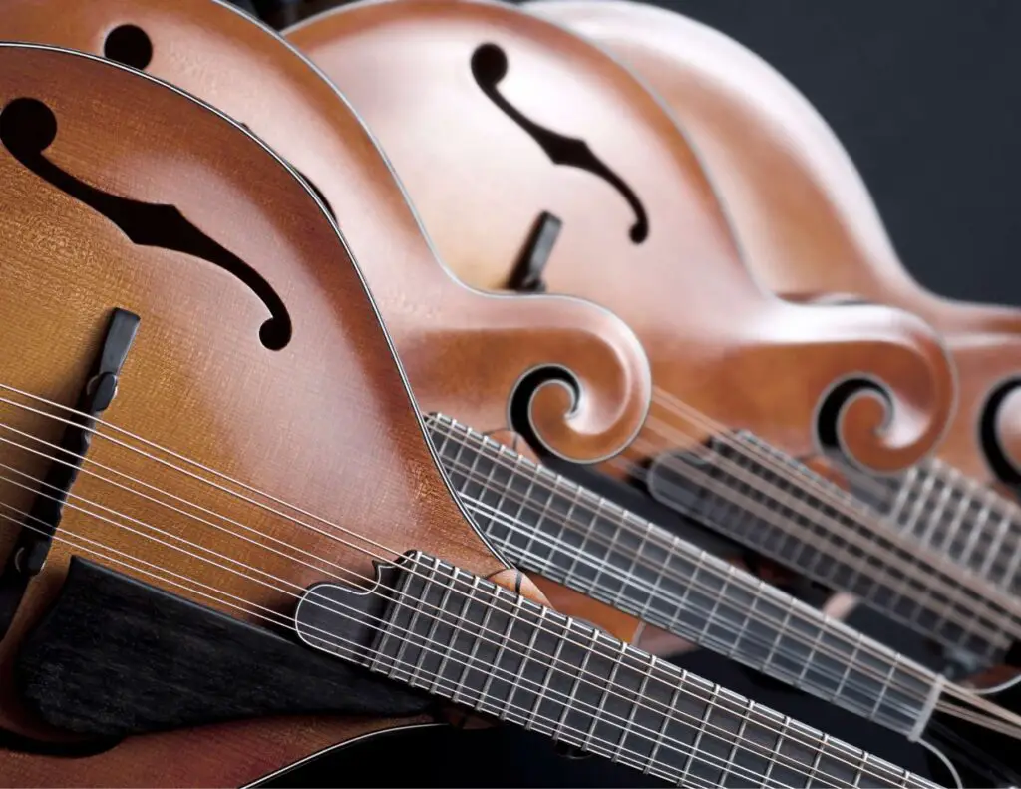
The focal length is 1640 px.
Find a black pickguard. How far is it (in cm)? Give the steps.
Location: (176, 664)
Opposite edges: (24, 642), (431, 701)
Span in pixels = √((431 − 24)² + (701 − 642)²) = 411 px
Real span ≈ 14.0 cm
Distance = focal length × real span ÷ span in pixels = 1640 × 14.0 ÷ 411 = 55.9 cm
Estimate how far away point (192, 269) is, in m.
0.56
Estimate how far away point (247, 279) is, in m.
0.56
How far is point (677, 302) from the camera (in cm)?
72.3
